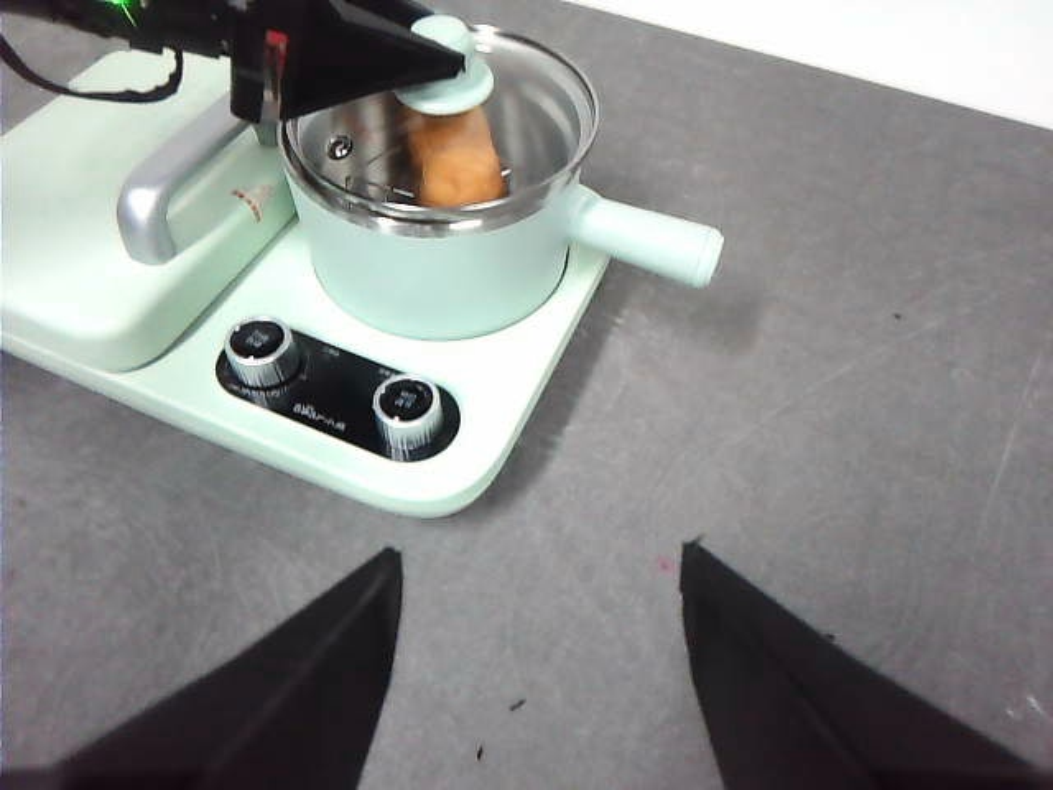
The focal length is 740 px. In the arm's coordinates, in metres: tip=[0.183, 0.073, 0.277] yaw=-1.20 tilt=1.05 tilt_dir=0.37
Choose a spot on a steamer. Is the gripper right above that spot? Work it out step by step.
Steamer: at (436, 265)
Going straight down, the gripper lands: below the picture
Error right in the picture ≈ -0.051 m
Error up in the picture ≈ 0.220 m
Picture right, in the arm's axes = (cos(yaw), sin(yaw)) = (cos(-1.20), sin(-1.20)) = (0.362, -0.932)
Picture up, in the arm's axes = (-sin(yaw), cos(yaw)) = (0.932, 0.362)
Move = error right × picture right + error up × picture up = -0.051 × (0.362, -0.932) + 0.220 × (0.932, 0.362) = (0.187, 0.127) m
Goal = tip + move = (0.183, 0.073) + (0.187, 0.127) = (0.370, 0.200) m
Length of the move = √(0.187² + 0.127²) = 0.226 m
Lined up (within 0.02 m)? 0.226 ≥ 0.02, so no
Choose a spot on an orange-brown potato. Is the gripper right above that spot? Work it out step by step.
Orange-brown potato: at (453, 157)
Going straight down, the gripper lands: below the picture
Error right in the picture ≈ -0.045 m
Error up in the picture ≈ 0.275 m
Picture right, in the arm's axes = (cos(yaw), sin(yaw)) = (cos(-1.20), sin(-1.20)) = (0.362, -0.932)
Picture up, in the arm's axes = (-sin(yaw), cos(yaw)) = (0.932, 0.362)
Move = error right × picture right + error up × picture up = -0.045 × (0.362, -0.932) + 0.275 × (0.932, 0.362) = (0.240, 0.141) m
Goal = tip + move = (0.183, 0.073) + (0.240, 0.141) = (0.423, 0.214) m
Length of the move = √(0.240² + 0.141²) = 0.278 m
Lined up (within 0.02 m)? 0.278 ≥ 0.02, so no
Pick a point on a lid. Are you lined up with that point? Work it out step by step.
Lid: at (527, 99)
Going straight down, the gripper lands: below the picture
Error right in the picture ≈ -0.009 m
Error up in the picture ≈ 0.322 m
Picture right, in the arm's axes = (cos(yaw), sin(yaw)) = (cos(-1.20), sin(-1.20)) = (0.362, -0.932)
Picture up, in the arm's axes = (-sin(yaw), cos(yaw)) = (0.932, 0.362)
Move = error right × picture right + error up × picture up = -0.009 × (0.362, -0.932) + 0.322 × (0.932, 0.362) = (0.297, 0.125) m
Goal = tip + move = (0.183, 0.073) + (0.297, 0.125) = (0.480, 0.198) m
Length of the move = √(0.297² + 0.125²) = 0.322 m
Lined up (within 0.02 m)? 0.322 ≥ 0.02, so no
